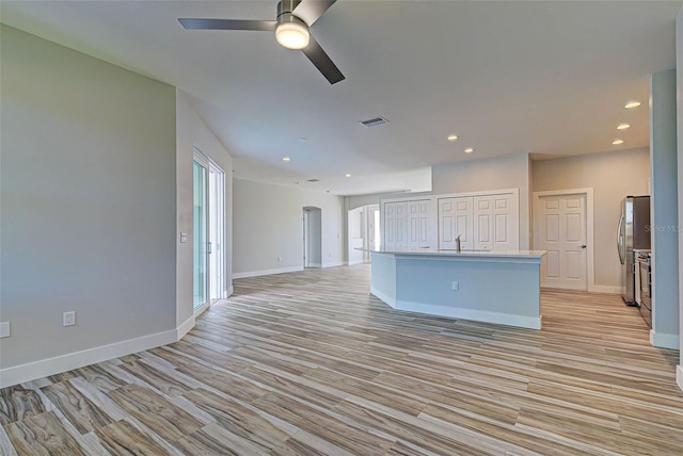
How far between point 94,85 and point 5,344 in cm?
231

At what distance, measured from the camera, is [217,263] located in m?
5.73

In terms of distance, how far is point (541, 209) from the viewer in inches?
260

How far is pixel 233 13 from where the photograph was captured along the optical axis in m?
2.26

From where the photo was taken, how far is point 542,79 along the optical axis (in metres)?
3.14

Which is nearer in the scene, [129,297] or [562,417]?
[562,417]

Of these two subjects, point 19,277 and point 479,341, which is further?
point 479,341

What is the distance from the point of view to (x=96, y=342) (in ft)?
9.36

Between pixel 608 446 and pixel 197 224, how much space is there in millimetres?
4938

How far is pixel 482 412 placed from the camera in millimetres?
1989

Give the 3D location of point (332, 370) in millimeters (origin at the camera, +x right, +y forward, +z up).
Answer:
(-78, 2646, -1223)

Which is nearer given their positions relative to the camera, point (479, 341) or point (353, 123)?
point (479, 341)

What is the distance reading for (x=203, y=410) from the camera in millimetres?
2055

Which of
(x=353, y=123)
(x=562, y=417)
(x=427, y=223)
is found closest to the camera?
(x=562, y=417)

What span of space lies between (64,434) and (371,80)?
143 inches

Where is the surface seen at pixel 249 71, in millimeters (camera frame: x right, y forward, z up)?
(-901, 3010, 1526)

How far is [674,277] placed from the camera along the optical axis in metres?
2.98

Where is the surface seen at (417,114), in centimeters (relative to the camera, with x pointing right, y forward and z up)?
(101, 409, 151)

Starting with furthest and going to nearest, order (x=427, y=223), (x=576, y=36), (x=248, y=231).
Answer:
1. (x=248, y=231)
2. (x=427, y=223)
3. (x=576, y=36)

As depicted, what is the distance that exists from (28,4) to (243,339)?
3309 millimetres

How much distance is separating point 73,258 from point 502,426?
11.7ft

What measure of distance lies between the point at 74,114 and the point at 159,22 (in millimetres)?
1235

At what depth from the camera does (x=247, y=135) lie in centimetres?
497
